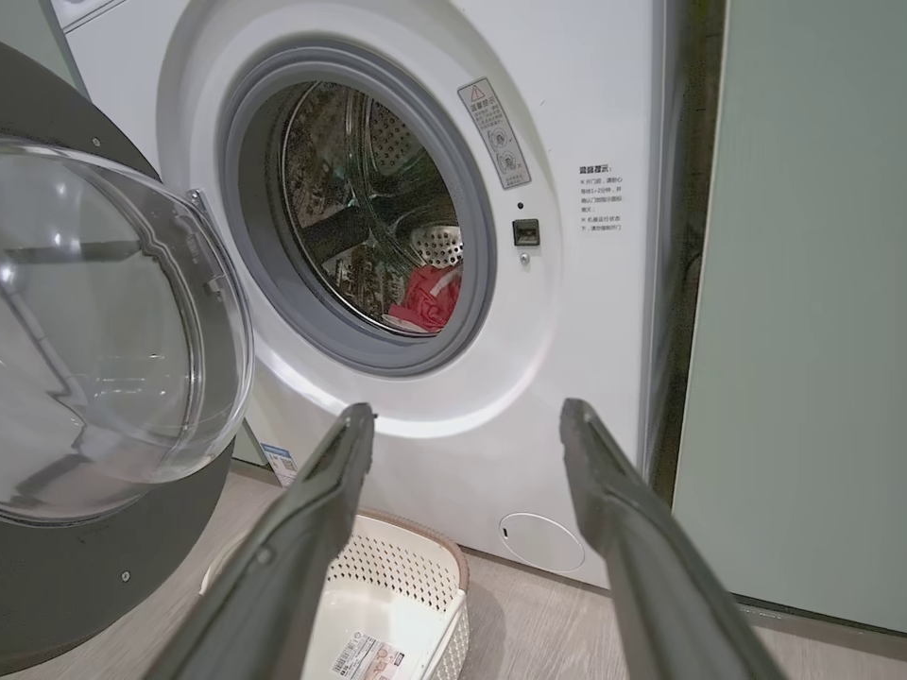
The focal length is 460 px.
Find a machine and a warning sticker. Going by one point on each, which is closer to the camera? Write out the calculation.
Machine: at (377, 163), depth ≈ 74.7 cm
Warning sticker: at (478, 95), depth ≈ 34.2 cm
Depths: 34.2 < 74.7
Answer: warning sticker
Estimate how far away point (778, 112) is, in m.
0.27
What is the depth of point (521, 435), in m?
0.49
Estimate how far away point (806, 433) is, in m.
0.37
